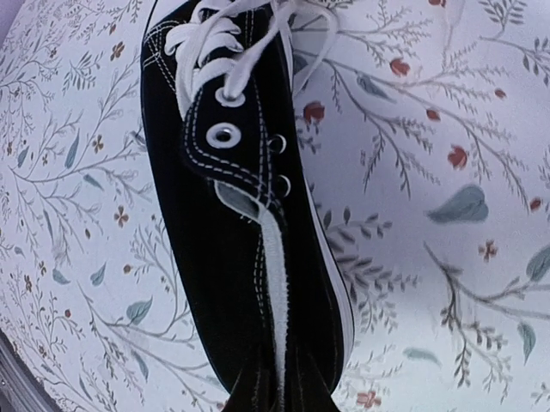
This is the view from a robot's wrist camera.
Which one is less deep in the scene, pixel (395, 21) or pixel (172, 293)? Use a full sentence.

Of pixel (395, 21) and pixel (172, 293), the lower depth value goes to pixel (395, 21).

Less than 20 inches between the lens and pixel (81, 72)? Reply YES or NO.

YES

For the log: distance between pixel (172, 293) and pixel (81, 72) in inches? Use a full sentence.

As the crow flies, pixel (172, 293) to pixel (81, 72) is 8.3 inches.

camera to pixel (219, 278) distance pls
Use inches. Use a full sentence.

Judging by eye, pixel (219, 278) is 4.2 inches from the camera.

